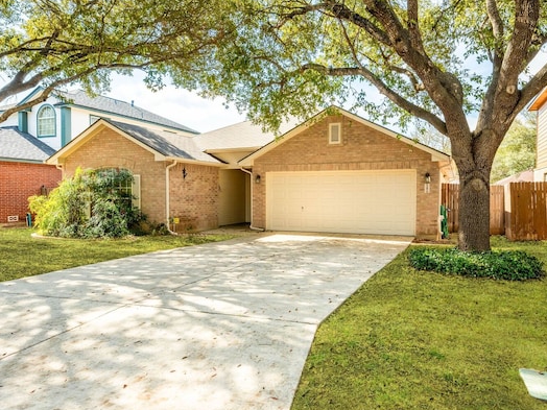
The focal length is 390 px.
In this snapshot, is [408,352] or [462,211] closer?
[408,352]

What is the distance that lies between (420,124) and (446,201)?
4.09 m

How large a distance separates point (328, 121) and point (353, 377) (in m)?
12.2

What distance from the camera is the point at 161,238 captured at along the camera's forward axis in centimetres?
1376

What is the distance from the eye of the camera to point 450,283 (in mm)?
6815

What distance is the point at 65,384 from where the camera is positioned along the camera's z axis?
3.36 metres

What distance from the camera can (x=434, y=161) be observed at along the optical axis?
520 inches

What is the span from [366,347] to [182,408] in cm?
193

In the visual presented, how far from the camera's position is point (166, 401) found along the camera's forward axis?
307cm

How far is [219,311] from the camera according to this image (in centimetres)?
526

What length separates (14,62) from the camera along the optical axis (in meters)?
12.0

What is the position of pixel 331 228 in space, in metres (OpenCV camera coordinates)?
(2.25, 0.93, 15.07)

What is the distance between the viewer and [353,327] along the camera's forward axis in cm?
459

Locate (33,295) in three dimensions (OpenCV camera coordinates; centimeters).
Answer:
(-370, 141, 617)

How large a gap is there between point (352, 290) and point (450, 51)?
28.3ft

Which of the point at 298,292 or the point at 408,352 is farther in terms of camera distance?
the point at 298,292

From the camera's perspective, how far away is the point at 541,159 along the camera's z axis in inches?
710

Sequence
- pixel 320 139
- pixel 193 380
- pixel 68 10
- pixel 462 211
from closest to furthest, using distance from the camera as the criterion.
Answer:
pixel 193 380, pixel 462 211, pixel 68 10, pixel 320 139

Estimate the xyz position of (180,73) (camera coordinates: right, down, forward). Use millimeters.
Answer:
(-2866, -4047, 12093)

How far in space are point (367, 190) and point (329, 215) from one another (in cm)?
176

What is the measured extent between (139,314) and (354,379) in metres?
3.06

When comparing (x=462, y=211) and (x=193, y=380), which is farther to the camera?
(x=462, y=211)

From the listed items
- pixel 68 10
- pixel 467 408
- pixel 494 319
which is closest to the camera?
pixel 467 408
